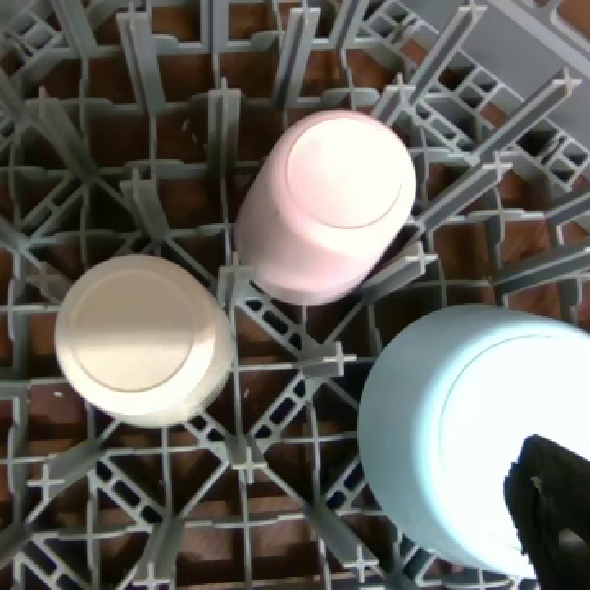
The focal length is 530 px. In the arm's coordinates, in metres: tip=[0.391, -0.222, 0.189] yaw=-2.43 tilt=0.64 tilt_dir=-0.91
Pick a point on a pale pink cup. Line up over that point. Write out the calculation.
Pale pink cup: at (330, 199)
Spot straight below the gripper: (227, 435)
Gap right in the image ≈ 0.036 m
Gap up in the image ≈ 0.091 m
Image right, in the arm's axes = (cos(yaw), sin(yaw)) = (cos(-2.43), sin(-2.43)) = (-0.757, -0.653)
Image up, in the arm's axes = (-sin(yaw), cos(yaw)) = (0.653, -0.757)
Move = gap right × image right + gap up × image up = 0.036 × (-0.757, -0.653) + 0.091 × (0.653, -0.757) = (0.032, -0.092) m
New position = tip + move = (0.391, -0.222) + (0.032, -0.092) = (0.423, -0.314) m
Distance to move = √(0.032² + (-0.092)²) = 0.097 m
Lined up before moving (within 0.02 m)? 0.097 ≥ 0.02, so no
